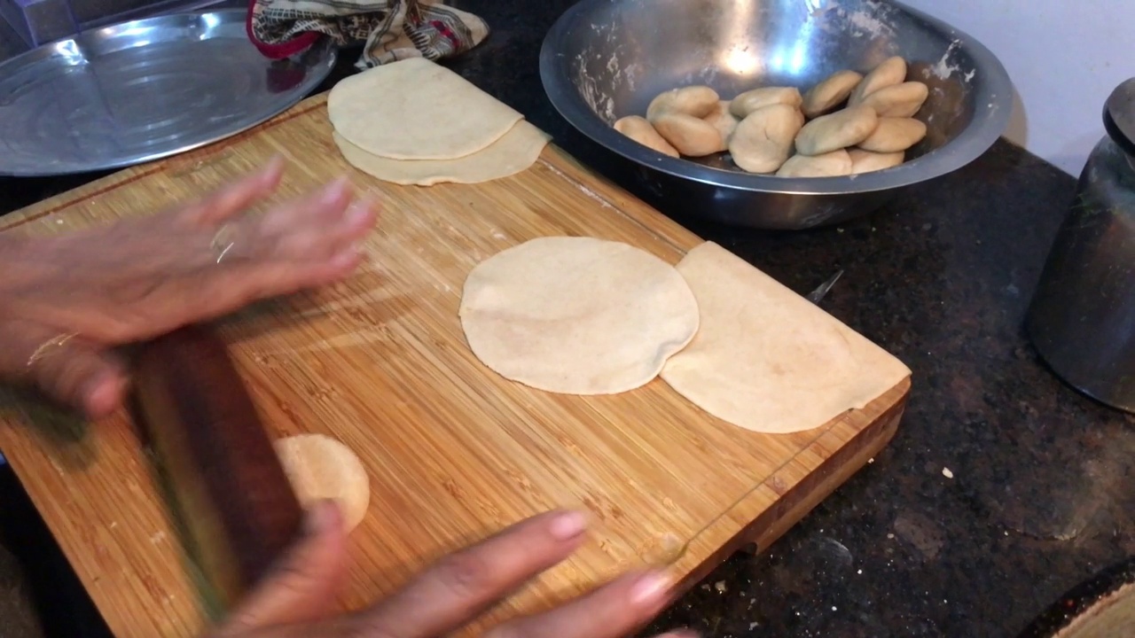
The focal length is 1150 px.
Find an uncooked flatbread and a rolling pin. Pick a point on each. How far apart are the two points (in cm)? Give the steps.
Uncooked flatbread: pixel (771, 351), depth: about 62.4 cm
Rolling pin: pixel (213, 462), depth: about 53.2 cm
Difference across the image: about 28.0 cm
Depth difference = 62.4 - 53.2 = 9.2 cm
Total distance = sqrt(difference across the image^2 + depth difference^2) = sqrt(28.0^2 + 9.2^2) = 29.5 cm
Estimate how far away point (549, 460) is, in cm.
58.9
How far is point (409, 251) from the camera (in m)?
0.70
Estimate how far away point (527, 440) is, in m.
0.60
